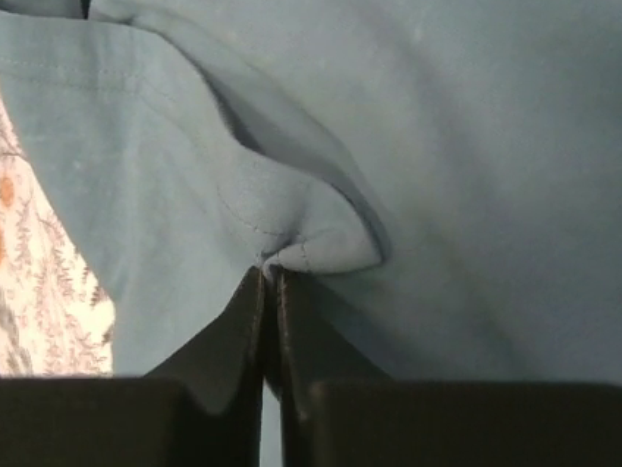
the spot at pixel [346, 347] camera range	9.4 cm
greater camera distance (the spot at pixel [134, 360], the spot at pixel [338, 357])	The spot at pixel [134, 360]
the spot at pixel [201, 254] vs the spot at pixel [426, 141] nearer camera	The spot at pixel [426, 141]
